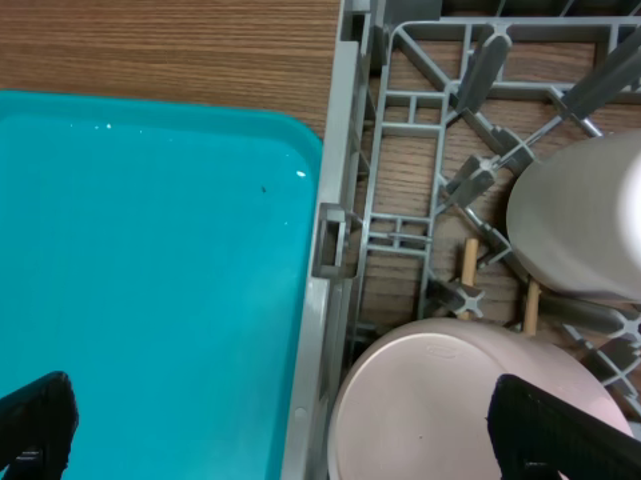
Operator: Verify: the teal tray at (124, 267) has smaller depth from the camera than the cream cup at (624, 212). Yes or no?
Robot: No.
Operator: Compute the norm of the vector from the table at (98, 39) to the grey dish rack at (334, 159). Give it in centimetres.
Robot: 25.3
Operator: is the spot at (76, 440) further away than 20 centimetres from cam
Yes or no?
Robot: Yes.
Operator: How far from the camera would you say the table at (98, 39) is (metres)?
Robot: 0.311
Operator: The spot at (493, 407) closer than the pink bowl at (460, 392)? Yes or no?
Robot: Yes.
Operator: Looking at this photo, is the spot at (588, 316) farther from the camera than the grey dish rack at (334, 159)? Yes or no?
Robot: Yes.
